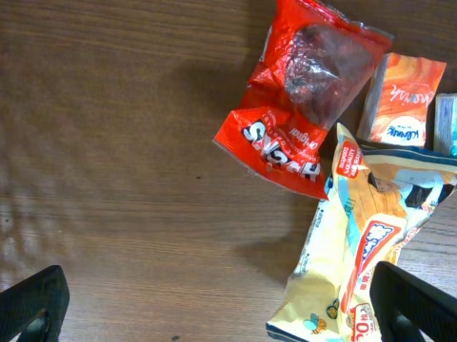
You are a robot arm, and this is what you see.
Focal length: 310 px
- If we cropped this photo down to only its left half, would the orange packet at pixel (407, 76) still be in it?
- no
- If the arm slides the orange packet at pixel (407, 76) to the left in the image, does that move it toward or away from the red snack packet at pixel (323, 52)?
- toward
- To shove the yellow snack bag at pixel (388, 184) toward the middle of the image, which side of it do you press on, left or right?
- right
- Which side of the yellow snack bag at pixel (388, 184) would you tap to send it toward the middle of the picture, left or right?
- right
